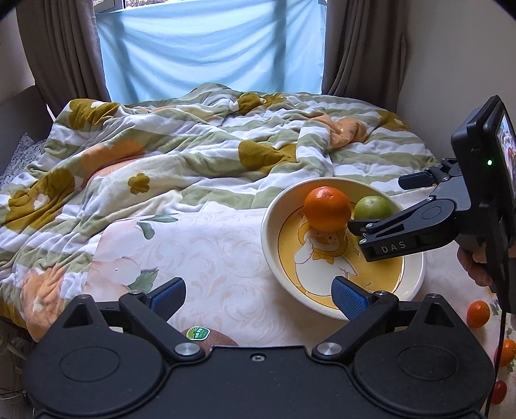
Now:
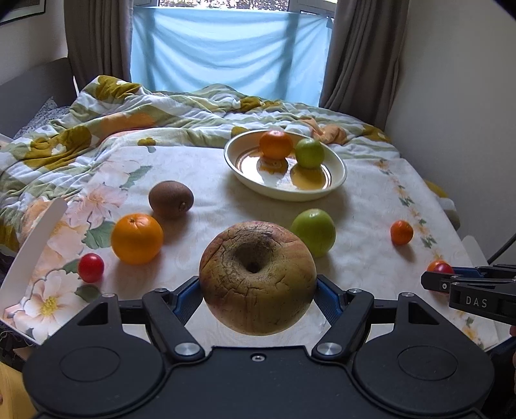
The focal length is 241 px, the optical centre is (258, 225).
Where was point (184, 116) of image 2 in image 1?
[177, 134]
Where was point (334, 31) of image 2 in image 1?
[329, 7]
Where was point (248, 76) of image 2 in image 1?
[239, 69]
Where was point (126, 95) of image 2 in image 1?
[104, 119]
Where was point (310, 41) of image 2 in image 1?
[303, 20]
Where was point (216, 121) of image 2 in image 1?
[216, 135]
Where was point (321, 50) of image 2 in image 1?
[316, 29]
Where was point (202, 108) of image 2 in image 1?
[195, 120]
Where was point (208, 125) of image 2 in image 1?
[208, 143]
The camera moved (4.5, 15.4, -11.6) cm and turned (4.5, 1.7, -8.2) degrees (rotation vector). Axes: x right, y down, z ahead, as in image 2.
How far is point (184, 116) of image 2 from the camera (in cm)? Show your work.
In image 1: (177, 134)
Lens distortion: too large to triangulate
Depth by eye ≈ 88.5 cm
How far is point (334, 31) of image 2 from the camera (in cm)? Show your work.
In image 1: (329, 7)
Lens distortion: too large to triangulate
Depth by eye ≈ 100.7 cm
